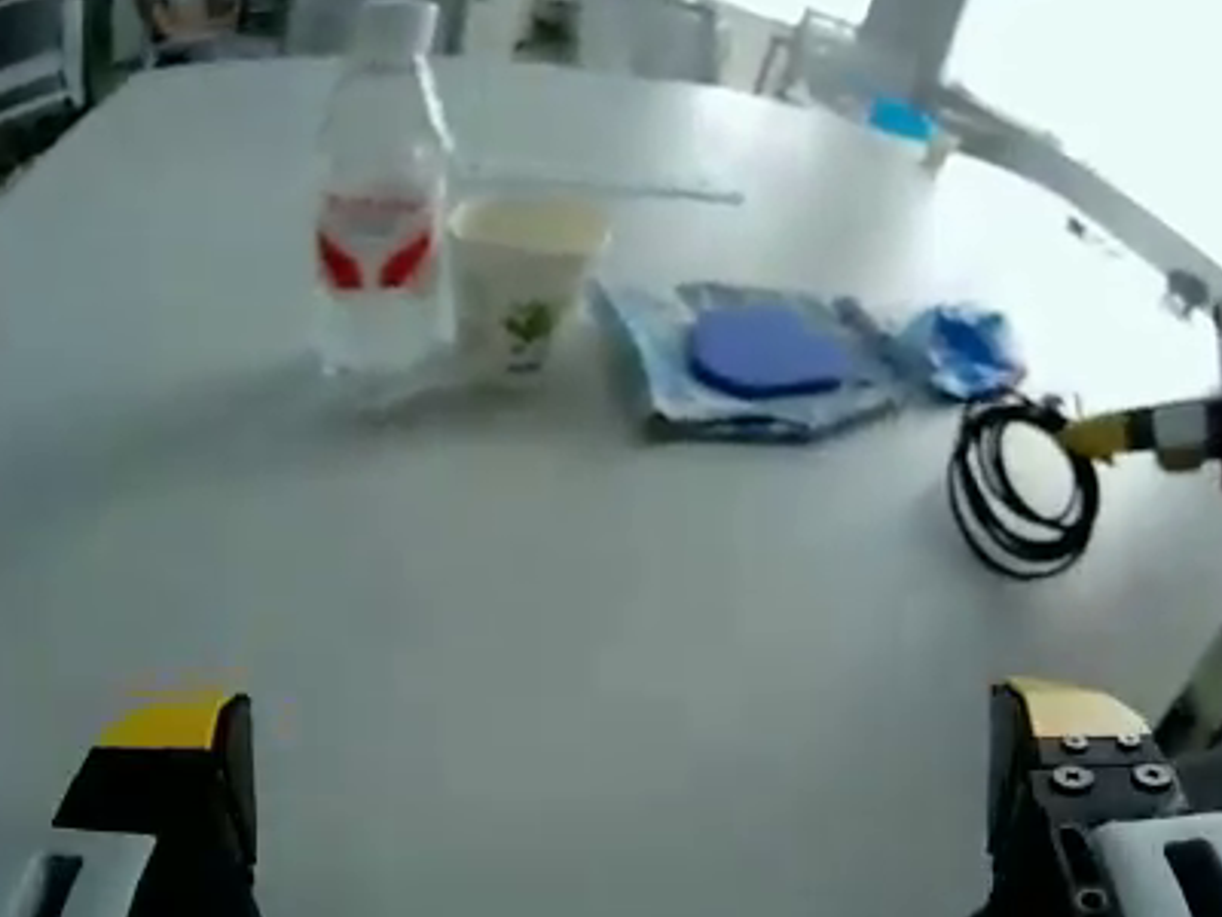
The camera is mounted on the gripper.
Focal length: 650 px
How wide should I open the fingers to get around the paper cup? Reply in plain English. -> I'd put it at 0.053 metres.
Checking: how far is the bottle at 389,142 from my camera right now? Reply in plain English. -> The bottle at 389,142 sits about 0.212 metres away.
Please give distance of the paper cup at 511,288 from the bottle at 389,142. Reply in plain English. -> The distance is about 0.082 metres.
